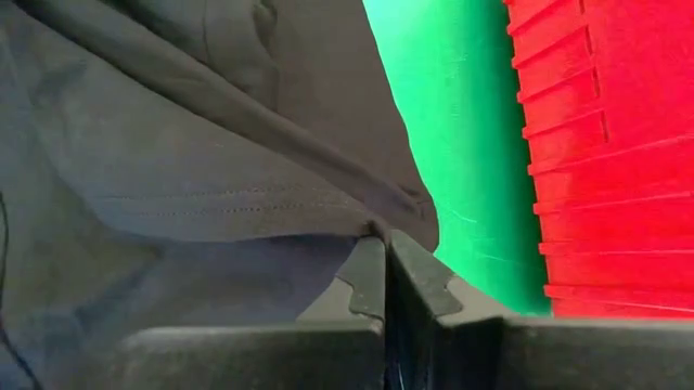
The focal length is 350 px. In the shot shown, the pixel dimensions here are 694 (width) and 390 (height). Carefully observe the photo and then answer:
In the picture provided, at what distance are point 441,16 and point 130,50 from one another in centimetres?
26.1

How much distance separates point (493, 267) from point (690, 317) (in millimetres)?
118

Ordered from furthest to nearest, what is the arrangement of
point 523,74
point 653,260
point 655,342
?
point 523,74 > point 653,260 > point 655,342

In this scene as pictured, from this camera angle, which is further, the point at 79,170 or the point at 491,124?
the point at 491,124

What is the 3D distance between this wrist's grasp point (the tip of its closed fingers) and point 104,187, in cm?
12.9

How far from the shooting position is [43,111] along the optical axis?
159mm

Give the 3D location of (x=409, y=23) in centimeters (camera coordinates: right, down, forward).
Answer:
(5.6, -14.9, 30.2)

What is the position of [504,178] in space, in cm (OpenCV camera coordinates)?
(14.4, -1.5, 31.6)

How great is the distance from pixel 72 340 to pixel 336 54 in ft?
0.709

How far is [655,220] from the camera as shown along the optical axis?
0.215 metres

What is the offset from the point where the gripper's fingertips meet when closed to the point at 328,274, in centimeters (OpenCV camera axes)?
(-1.9, 2.4, 7.9)

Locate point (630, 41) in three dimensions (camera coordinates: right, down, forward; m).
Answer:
(0.181, -0.097, 0.221)

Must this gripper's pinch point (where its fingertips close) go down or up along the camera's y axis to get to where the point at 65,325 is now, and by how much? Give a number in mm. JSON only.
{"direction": "down", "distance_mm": 41}

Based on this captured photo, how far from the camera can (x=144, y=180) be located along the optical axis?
0.505 ft

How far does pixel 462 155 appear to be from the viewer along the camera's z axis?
300 mm

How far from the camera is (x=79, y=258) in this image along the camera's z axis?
165 millimetres

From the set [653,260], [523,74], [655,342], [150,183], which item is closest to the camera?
[655,342]

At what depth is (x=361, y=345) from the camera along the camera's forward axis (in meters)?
0.034

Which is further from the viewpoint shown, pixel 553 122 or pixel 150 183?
pixel 553 122

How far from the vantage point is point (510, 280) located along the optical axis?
296mm

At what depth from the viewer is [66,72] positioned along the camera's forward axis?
161 millimetres

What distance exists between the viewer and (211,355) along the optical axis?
0.035m

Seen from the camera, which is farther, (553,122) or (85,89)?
(553,122)

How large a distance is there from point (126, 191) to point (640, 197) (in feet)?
0.964

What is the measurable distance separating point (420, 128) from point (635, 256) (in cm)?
17.0

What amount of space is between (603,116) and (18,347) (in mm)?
354

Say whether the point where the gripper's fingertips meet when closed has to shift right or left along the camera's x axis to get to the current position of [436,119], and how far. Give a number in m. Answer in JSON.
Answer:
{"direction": "right", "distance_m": 0.067}
